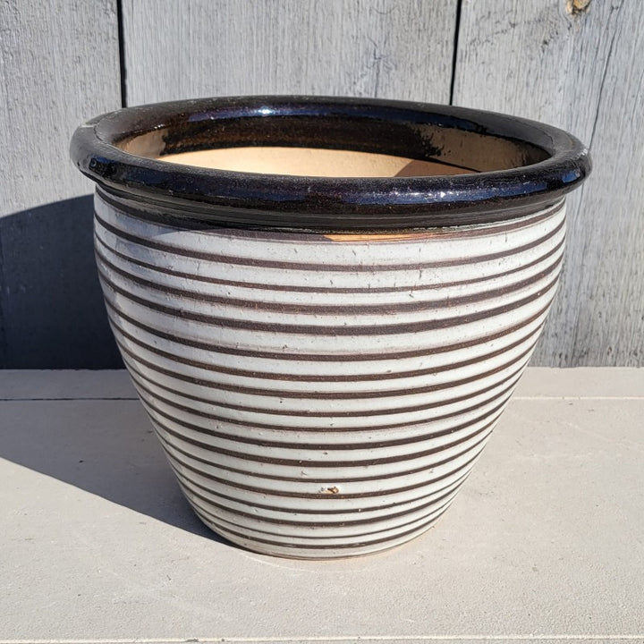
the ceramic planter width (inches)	12
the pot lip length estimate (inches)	12
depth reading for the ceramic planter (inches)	30
